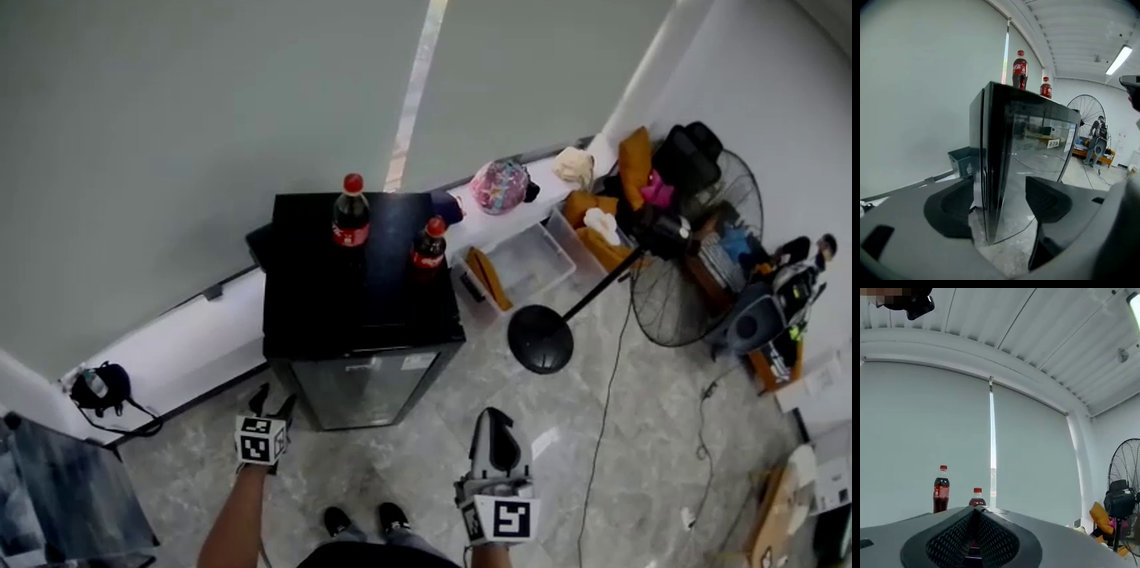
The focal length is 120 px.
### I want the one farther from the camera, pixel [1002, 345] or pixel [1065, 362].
pixel [1065, 362]

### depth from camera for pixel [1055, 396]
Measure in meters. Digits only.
2.05

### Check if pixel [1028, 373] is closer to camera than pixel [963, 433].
Nope

